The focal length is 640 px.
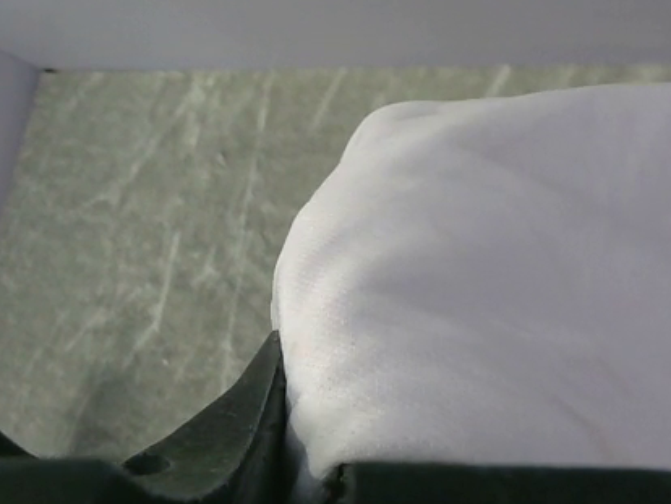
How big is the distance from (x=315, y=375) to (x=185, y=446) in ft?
0.081

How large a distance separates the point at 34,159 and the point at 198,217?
423 millimetres

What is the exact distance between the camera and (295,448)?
0.306ft

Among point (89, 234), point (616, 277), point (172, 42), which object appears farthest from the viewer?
point (89, 234)

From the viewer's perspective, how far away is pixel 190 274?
0.606 m

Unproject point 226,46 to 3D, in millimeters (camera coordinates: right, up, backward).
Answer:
(-98, 184, -572)

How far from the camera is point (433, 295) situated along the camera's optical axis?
0.105 metres

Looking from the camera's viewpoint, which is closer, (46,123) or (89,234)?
(89,234)

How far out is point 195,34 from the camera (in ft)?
1.874

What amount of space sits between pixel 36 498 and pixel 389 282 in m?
0.077

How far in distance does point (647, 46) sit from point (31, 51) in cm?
81.2

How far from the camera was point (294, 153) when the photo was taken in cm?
54.6

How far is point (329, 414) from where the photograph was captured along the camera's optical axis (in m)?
0.092

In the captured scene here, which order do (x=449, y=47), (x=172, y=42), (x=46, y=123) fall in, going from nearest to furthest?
(x=449, y=47), (x=172, y=42), (x=46, y=123)

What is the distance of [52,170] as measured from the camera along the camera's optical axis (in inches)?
33.66

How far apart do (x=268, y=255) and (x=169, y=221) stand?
0.524 ft

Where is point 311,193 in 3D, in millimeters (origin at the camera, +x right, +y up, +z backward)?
(-19, 47, -522)

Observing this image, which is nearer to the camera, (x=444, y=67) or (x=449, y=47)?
(x=449, y=47)

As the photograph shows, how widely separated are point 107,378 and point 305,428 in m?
0.626

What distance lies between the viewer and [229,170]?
0.599 meters

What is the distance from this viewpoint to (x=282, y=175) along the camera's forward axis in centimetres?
55.0

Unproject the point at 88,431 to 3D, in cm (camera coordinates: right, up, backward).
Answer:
(-26.1, -19.0, -66.7)

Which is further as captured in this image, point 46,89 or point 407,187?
point 46,89
